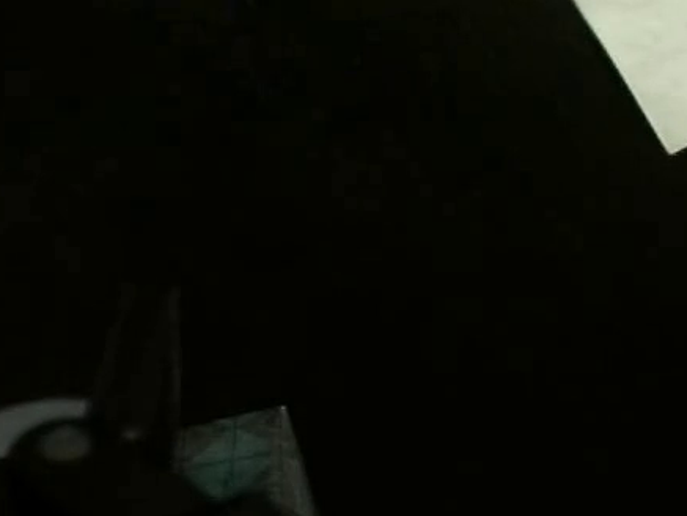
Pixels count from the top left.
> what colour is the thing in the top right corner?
white or pale grey
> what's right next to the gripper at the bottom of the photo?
a flat-looking patterned thing with a teal shape
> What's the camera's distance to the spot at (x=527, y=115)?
about 22.1 in
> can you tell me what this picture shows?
a very dark view with a pale, straight-edged thing in the top right corner, and part of a dark gripper at the bottom left near a patterned grey and teal item.
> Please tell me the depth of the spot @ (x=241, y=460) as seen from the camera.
about 24.9 in
